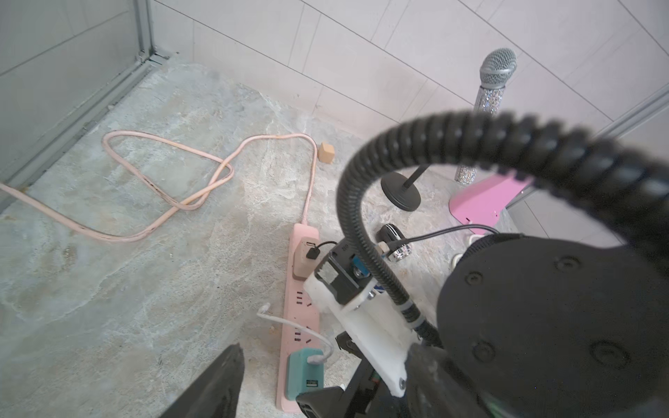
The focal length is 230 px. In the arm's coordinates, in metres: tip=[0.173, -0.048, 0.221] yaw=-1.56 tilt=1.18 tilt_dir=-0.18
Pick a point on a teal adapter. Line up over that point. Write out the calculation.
Teal adapter: pixel (305, 375)
Going straight down, the gripper lands at: (241, 393)
Error right in the picture ≈ 0.051 m
Error up in the picture ≈ 0.012 m
Picture right, in the arm's axes = (cos(yaw), sin(yaw)) = (cos(-1.56), sin(-1.56)) = (0.011, -1.000)
Picture up, in the arm's axes = (-sin(yaw), cos(yaw)) = (1.000, 0.011)
Move = error right * picture right + error up * picture up = 0.051 * (0.011, -1.000) + 0.012 * (1.000, 0.011) = (0.013, -0.051) m
Goal = tip + move = (0.173, -0.048) + (0.013, -0.051) = (0.186, -0.099) m
Distance to move = sqrt(0.013^2 + (-0.051)^2) = 0.053 m
Lined up before the move (within 0.02 m)? 0.053 >= 0.02, so no
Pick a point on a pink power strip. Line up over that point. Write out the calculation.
Pink power strip: pixel (300, 312)
Going straight down, the gripper lands at: (241, 393)
Error right in the picture ≈ 0.058 m
Error up in the picture ≈ 0.084 m
Picture right, in the arm's axes = (cos(yaw), sin(yaw)) = (cos(-1.56), sin(-1.56)) = (0.011, -1.000)
Picture up, in the arm's axes = (-sin(yaw), cos(yaw)) = (1.000, 0.011)
Move = error right * picture right + error up * picture up = 0.058 * (0.011, -1.000) + 0.084 * (1.000, 0.011) = (0.085, -0.057) m
Goal = tip + move = (0.173, -0.048) + (0.085, -0.057) = (0.258, -0.105) m
Distance to move = sqrt(0.085^2 + (-0.057)^2) = 0.102 m
Lined up before the move (within 0.02 m)? 0.102 >= 0.02, so no
